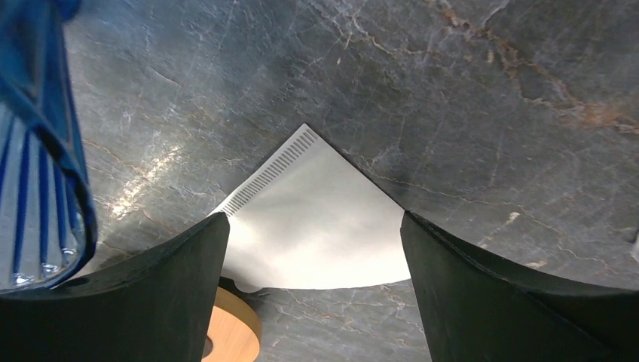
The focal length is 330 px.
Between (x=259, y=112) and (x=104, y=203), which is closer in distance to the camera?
(x=259, y=112)

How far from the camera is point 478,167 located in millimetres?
139

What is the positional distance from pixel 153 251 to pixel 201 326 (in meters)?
0.036

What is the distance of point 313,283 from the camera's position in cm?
19.9

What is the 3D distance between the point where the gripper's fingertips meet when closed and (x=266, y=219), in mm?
28

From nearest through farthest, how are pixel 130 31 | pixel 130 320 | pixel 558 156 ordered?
pixel 130 320
pixel 130 31
pixel 558 156

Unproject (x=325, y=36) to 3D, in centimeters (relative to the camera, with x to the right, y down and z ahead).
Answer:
(0.2, -4.8, 10.6)

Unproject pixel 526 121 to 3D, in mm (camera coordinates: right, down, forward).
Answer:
(80, -23, 124)

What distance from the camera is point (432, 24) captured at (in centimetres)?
10.3

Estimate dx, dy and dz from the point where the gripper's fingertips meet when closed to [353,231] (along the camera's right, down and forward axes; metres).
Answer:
(0.020, 0.008, 0.018)

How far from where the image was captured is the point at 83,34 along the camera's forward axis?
10.7 centimetres

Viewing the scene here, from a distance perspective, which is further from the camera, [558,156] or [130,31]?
[558,156]

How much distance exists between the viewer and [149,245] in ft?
0.592

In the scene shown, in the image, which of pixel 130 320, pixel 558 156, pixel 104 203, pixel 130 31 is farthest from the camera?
pixel 104 203

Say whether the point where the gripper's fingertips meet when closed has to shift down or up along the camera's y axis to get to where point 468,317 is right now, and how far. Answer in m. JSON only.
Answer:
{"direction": "down", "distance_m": 0.019}

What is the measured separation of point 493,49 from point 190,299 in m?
0.130

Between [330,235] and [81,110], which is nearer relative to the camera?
[81,110]

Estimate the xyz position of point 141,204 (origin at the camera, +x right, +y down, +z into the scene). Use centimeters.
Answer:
(-8.8, 1.1, 16.0)

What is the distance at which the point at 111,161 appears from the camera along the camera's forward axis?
14.2 cm

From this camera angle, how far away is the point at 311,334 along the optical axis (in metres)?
0.246

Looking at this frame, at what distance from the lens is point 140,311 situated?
0.076m

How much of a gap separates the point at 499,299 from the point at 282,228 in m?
0.113

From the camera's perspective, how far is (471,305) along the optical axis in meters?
0.084

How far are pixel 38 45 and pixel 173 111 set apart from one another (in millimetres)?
44

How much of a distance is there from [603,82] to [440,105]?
56 millimetres

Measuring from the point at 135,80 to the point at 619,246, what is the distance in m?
0.243

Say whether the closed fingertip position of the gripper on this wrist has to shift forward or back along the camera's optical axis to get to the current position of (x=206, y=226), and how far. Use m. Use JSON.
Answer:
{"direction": "back", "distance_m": 0.026}
